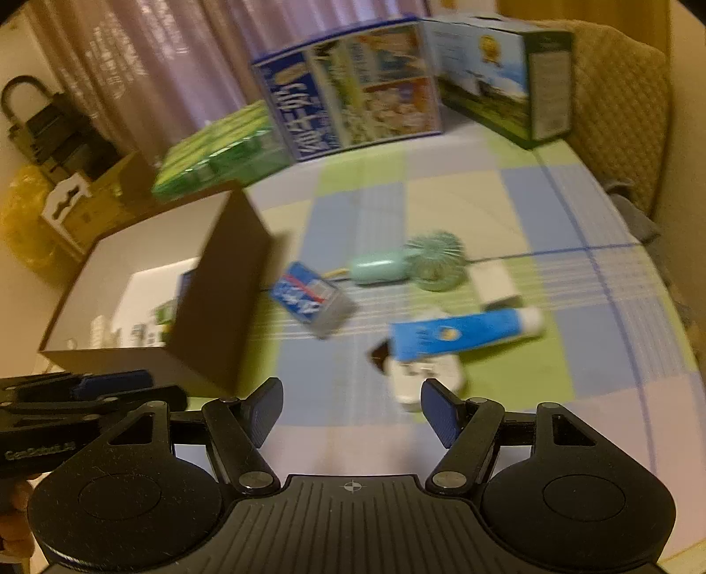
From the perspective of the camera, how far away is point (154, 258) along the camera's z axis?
1.706 ft

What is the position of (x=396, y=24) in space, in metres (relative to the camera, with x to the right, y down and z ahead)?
(0.067, -0.425, 0.361)

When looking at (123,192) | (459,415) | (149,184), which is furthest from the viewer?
(149,184)

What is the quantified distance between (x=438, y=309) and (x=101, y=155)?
6.893 feet

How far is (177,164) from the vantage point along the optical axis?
0.572 metres

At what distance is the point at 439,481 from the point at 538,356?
10.60 inches

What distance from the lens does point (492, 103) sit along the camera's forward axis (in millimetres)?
448

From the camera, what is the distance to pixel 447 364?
0.892ft

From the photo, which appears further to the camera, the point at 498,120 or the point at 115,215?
the point at 115,215

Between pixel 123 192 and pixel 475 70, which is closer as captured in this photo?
pixel 475 70

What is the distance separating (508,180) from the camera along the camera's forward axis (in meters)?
0.418

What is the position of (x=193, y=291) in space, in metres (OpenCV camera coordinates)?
(-0.154, -0.014, 0.295)

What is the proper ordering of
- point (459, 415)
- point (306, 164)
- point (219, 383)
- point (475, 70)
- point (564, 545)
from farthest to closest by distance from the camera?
point (306, 164), point (475, 70), point (219, 383), point (459, 415), point (564, 545)

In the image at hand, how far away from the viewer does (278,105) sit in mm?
491

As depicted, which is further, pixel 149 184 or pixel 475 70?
pixel 149 184

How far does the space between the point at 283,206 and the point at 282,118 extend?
0.171 m

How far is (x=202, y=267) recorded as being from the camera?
31.2 centimetres

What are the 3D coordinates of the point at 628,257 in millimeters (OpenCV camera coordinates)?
(333, -58, 293)

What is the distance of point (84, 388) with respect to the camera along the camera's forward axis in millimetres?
157

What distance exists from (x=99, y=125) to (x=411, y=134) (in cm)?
192.8

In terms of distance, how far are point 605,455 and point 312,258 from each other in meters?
0.408

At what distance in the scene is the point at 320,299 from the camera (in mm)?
342

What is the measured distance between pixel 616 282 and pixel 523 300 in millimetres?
123
